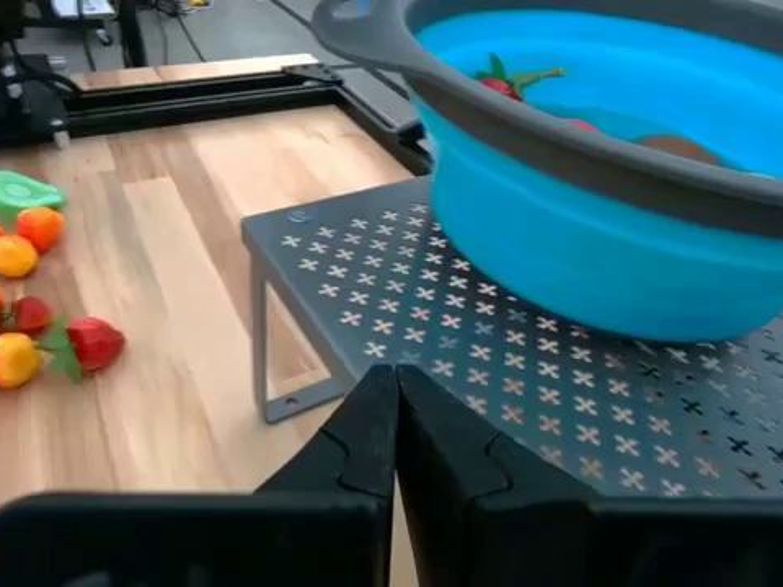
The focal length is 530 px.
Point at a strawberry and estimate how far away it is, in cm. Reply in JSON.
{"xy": [100, 341], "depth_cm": 31.7}
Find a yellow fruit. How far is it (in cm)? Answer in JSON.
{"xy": [12, 255], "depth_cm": 36.9}
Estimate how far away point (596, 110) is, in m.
0.285
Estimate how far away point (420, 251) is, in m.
0.215
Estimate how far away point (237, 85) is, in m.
0.643
